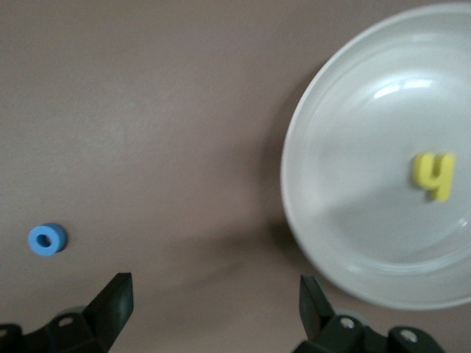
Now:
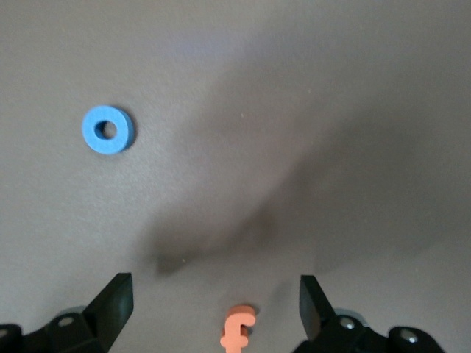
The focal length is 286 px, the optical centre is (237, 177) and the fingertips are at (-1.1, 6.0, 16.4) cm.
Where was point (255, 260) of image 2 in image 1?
out of view
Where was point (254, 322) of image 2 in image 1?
out of view
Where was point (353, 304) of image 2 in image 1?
out of view
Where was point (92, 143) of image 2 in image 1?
[34, 250]
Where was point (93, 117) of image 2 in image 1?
[34, 233]
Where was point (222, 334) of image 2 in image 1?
out of view
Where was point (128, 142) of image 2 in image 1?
[60, 246]
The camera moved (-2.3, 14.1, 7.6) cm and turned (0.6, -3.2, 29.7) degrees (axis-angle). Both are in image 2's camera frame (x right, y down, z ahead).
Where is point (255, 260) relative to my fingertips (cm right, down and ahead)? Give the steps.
Same point in image 1: out of view, so can't triangulate
Estimated depth ~ 16.9 cm
Right of the camera = (x - centre x) * depth / focal length = (255 - 237) * 16.9 / 286 = 1.1 cm
Down from the camera = (y - centre y) * depth / focal length = (260 - 177) * 16.9 / 286 = 4.9 cm
Offset = (right, down, depth) - fingertips = (1.1, 4.9, 16.9) - (-1.1, 6.0, 16.4) = (2.2, -1.1, 0.5) cm
Would closing now pinch that exact spot? maybe
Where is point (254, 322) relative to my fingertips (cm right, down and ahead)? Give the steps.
Same point in image 1: out of view, so can't triangulate
Estimated depth ~ 16.7 cm
Right of the camera = (x - centre x) * depth / focal length = (254 - 237) * 16.7 / 286 = 1.0 cm
Down from the camera = (y - centre y) * depth / focal length = (322 - 177) * 16.7 / 286 = 8.5 cm
Offset = (right, down, depth) - fingertips = (1.0, 8.5, 16.7) - (-1.1, 6.0, 16.4) = (2.1, 2.5, 0.3) cm
Would closing now pinch that exact spot? no
